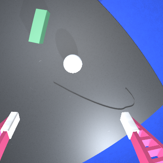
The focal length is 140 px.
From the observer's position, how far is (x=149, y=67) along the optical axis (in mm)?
451

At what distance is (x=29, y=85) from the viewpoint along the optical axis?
18.02 inches

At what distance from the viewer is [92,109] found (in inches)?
19.21

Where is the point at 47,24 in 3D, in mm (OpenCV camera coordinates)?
(-105, -181, 402)

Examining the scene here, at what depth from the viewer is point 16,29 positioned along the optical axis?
0.40m

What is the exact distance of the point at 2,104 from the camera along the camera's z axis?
0.48 m

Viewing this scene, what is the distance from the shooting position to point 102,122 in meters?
0.51

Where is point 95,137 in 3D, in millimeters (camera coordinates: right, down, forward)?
(61, 224, 523)

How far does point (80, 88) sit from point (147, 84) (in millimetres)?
246

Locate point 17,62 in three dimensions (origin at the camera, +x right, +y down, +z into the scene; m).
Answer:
(-0.219, -0.065, 0.435)

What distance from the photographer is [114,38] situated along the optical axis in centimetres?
42.3

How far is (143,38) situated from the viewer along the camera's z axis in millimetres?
1317

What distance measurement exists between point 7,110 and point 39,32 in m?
0.33

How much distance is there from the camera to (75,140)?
52.5 cm
